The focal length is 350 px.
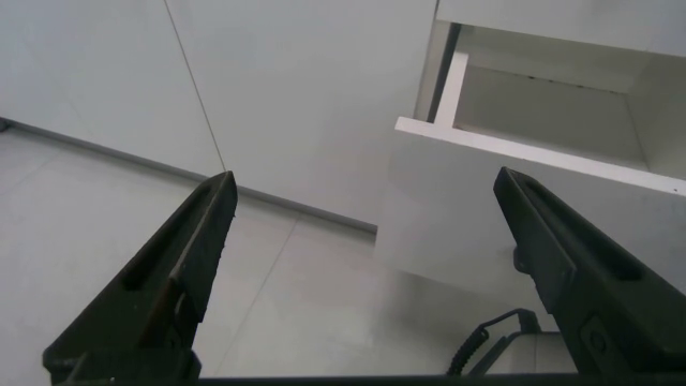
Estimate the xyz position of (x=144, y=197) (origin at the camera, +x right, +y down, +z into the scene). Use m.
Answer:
(-0.488, 0.012, 0.904)

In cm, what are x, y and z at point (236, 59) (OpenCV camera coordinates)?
(-15.5, -20.6, 55.0)

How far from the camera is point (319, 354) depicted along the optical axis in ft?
2.212

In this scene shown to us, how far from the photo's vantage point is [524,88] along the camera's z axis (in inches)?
23.90

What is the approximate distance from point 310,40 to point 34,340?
2.506 ft

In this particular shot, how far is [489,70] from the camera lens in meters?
0.640

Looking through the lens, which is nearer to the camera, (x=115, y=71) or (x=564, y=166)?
(x=564, y=166)

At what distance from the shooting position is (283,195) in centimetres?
76.3

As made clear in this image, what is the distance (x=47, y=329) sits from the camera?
70.0 cm

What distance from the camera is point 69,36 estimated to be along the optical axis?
0.642m

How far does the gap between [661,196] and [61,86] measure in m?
0.982

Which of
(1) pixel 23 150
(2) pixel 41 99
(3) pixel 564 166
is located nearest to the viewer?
(3) pixel 564 166

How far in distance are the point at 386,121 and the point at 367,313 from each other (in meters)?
0.400

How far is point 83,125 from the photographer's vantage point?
2.735 ft

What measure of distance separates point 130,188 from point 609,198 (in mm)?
989

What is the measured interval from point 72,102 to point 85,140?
0.132 meters

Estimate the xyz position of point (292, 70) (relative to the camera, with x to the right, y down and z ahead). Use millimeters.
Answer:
(-67, -183, 530)

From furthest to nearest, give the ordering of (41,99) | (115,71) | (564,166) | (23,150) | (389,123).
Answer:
(23,150)
(41,99)
(115,71)
(389,123)
(564,166)

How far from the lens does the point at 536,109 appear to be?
57.3 cm

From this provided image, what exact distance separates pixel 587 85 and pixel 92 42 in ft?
2.846

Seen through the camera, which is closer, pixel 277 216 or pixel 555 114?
pixel 555 114

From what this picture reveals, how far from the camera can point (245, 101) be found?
1.993 feet

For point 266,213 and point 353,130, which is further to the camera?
point 266,213
